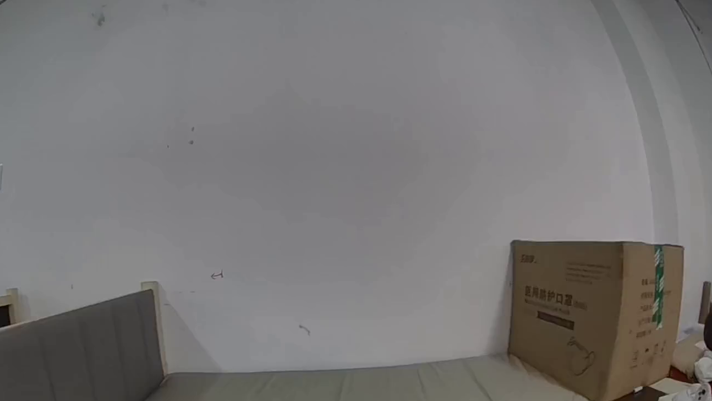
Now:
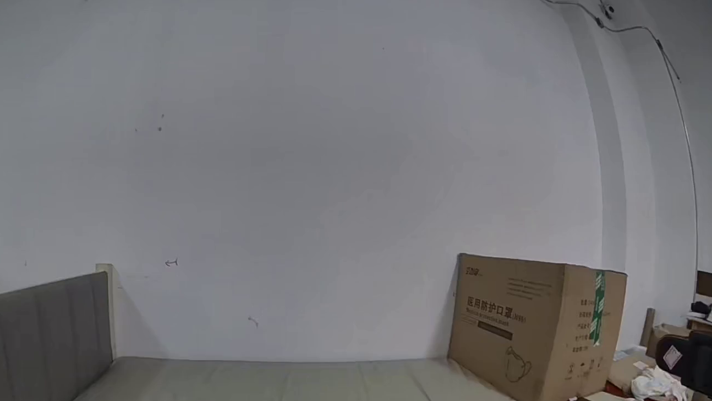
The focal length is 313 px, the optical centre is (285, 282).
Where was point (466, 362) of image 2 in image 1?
[528, 356]
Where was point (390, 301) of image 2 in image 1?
[445, 297]
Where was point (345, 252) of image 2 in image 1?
[394, 249]
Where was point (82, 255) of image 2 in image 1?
[127, 275]
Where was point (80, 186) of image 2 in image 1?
[119, 207]
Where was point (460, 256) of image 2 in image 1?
[514, 244]
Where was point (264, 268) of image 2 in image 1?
[312, 273]
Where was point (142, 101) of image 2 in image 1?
[171, 117]
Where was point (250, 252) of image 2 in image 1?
[296, 258]
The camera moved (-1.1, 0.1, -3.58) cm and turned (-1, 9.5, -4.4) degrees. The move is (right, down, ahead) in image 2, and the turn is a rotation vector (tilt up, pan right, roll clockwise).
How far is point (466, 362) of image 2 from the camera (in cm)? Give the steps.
Match in image 1: (528, 356)
Lens distortion: too large to triangulate
Depth by eye ≈ 120.3 cm
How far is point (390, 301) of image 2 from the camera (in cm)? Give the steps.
Match in image 1: (445, 297)
Lens distortion: too large to triangulate
Depth by eye ≈ 129.3 cm
